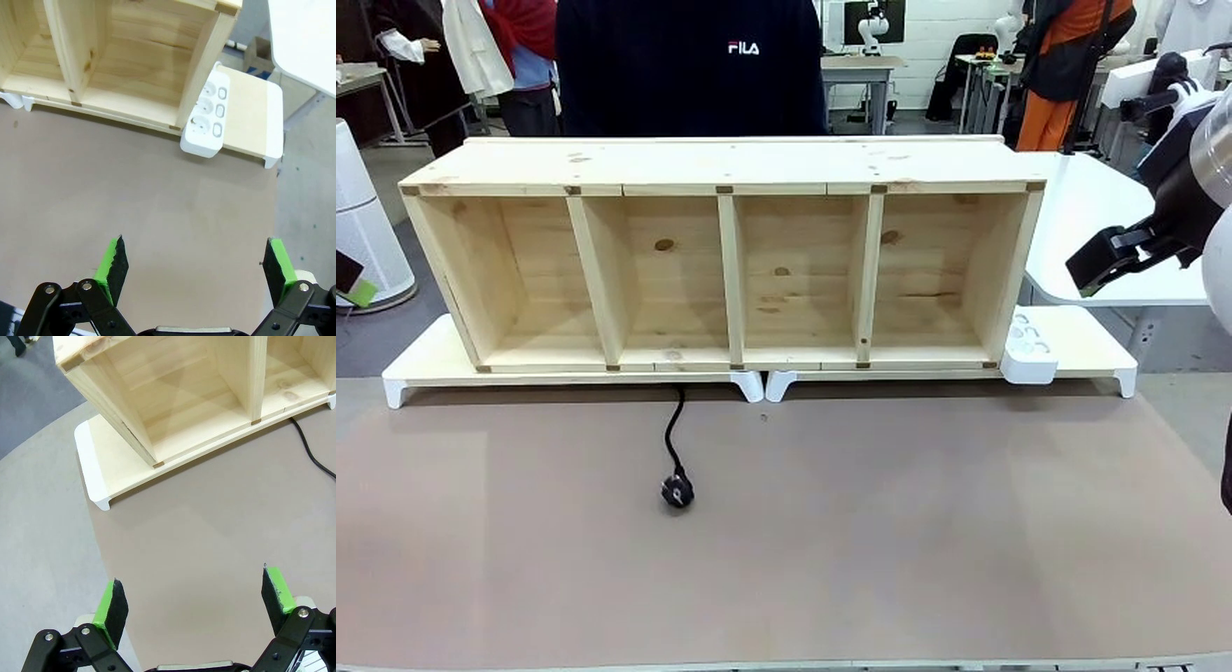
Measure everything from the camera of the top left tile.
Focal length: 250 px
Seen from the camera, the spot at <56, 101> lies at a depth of 17.9 in.
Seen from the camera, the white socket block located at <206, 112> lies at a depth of 17.7 in.
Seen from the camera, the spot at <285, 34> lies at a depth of 28.4 in.
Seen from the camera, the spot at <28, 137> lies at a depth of 18.7 in.
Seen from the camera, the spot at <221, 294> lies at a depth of 17.2 in.
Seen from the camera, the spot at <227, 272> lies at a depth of 17.8 in.
